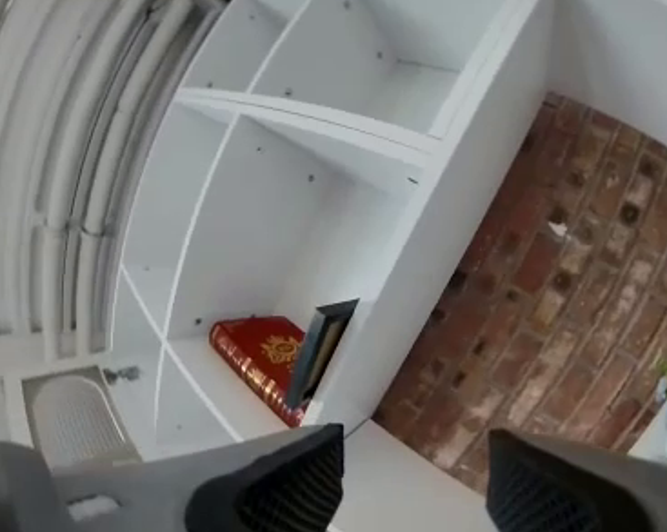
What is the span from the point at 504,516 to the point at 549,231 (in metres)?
0.485

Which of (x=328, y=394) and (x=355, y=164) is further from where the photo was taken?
(x=355, y=164)

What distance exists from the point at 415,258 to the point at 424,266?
0.039 m

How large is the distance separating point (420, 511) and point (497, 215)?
51.9 cm

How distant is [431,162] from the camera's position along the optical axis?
222 mm

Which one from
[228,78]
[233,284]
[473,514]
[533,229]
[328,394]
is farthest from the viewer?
[228,78]

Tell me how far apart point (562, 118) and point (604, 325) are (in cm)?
40.7

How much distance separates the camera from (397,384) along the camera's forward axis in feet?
1.741

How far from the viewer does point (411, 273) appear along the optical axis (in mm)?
276

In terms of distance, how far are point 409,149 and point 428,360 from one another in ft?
1.349

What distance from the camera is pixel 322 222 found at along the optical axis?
23.21 inches

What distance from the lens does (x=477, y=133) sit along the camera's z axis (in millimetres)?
228

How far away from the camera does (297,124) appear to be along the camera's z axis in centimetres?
32.1

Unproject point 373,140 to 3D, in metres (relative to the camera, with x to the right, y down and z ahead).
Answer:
(0.034, -0.122, 0.257)

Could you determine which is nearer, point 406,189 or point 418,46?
point 406,189

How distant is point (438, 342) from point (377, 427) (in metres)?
0.204

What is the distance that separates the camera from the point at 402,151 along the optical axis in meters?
0.238

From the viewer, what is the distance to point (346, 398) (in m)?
0.313

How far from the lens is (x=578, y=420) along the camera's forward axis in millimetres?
317

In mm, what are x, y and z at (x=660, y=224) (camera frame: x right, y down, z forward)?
(552, -97, 266)

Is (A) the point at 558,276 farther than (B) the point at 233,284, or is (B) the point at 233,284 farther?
(B) the point at 233,284

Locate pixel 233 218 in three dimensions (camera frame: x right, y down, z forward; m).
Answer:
(-0.169, -0.080, 0.473)

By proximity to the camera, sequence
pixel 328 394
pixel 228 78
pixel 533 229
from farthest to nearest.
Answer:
pixel 228 78, pixel 533 229, pixel 328 394
